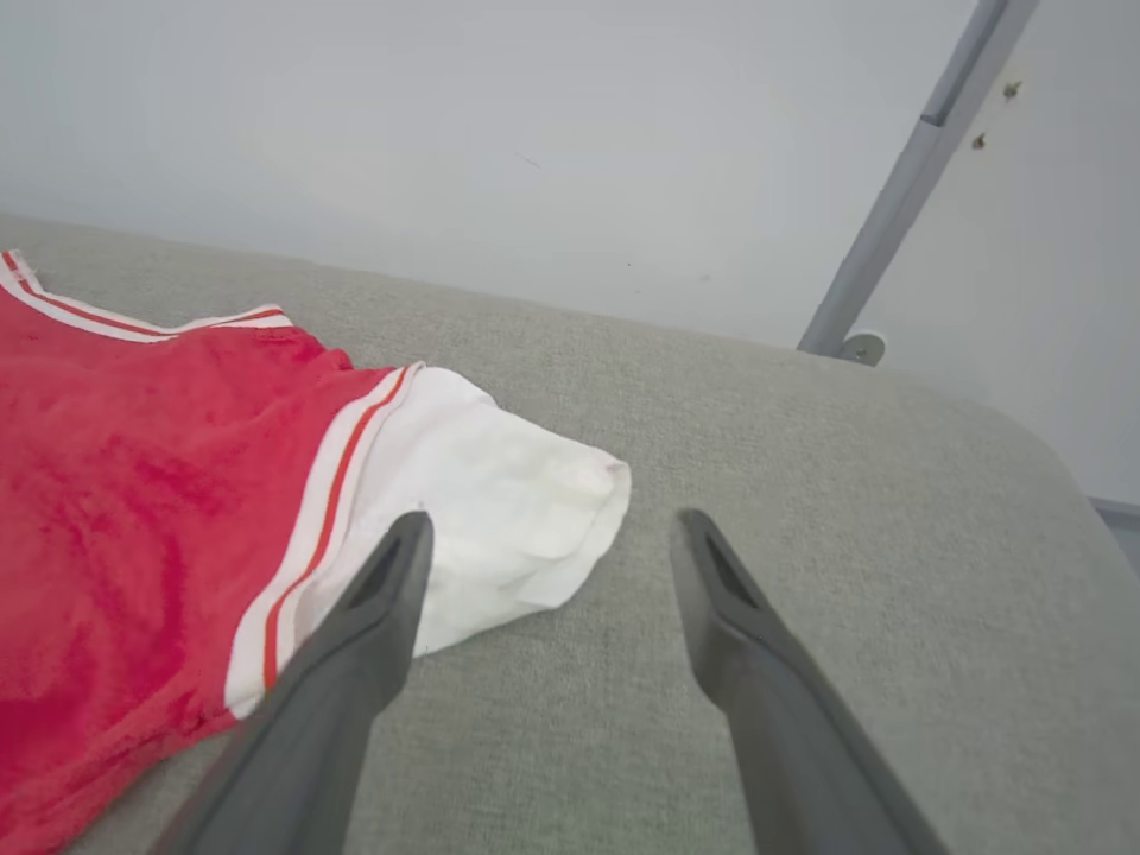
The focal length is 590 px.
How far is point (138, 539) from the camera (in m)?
0.201
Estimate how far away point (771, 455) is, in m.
0.286
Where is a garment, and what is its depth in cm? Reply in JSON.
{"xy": [94, 496], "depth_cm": 20.9}
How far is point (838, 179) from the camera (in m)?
0.423
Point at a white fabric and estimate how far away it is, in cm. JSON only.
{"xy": [521, 494], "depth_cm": 22.5}
